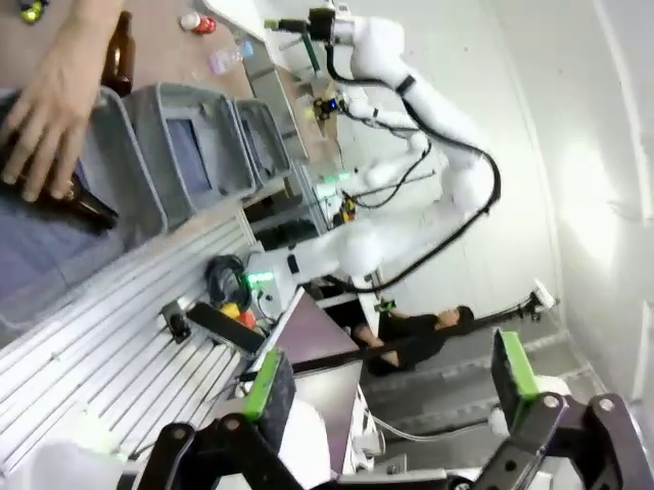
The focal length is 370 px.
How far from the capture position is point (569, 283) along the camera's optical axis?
323.0 centimetres

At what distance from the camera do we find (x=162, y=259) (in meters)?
0.75

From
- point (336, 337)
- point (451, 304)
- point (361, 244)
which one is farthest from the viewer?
point (451, 304)

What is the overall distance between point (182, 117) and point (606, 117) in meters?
2.44

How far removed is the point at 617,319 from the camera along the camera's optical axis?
2.22m

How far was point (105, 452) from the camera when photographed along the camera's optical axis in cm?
43.7

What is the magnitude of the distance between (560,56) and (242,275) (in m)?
2.66

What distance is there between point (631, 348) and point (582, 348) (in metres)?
0.99

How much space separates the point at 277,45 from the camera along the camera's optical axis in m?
1.97

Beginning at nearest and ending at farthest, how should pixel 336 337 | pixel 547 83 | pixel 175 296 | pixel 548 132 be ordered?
1. pixel 175 296
2. pixel 336 337
3. pixel 547 83
4. pixel 548 132

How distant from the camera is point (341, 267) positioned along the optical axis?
39.14 inches

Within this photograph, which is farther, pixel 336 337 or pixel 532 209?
pixel 532 209

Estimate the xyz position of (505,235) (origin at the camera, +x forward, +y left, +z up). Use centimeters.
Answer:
(358.4, -186.9, 16.6)

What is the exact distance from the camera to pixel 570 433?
80 millimetres

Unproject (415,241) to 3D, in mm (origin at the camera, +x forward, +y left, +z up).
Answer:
(906, -219, 24)

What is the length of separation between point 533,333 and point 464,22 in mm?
3240

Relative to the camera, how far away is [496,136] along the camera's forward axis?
3.25 m

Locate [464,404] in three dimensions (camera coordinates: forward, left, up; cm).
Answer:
(299.3, -123.8, -139.3)

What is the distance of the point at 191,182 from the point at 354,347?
0.93 meters

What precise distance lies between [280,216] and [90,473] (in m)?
1.91

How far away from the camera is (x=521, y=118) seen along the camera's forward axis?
3.13 meters

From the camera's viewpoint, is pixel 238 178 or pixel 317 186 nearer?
pixel 238 178

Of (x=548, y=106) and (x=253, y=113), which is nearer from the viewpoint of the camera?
(x=253, y=113)
